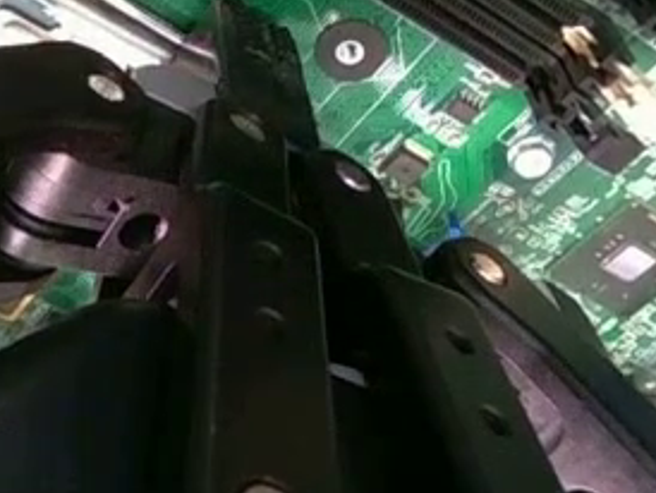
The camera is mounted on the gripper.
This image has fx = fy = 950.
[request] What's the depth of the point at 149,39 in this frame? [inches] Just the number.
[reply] 6.0
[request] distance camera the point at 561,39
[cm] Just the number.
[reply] 15.2
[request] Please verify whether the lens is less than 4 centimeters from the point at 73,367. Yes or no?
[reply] no
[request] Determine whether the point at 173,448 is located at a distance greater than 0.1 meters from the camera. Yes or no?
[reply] no
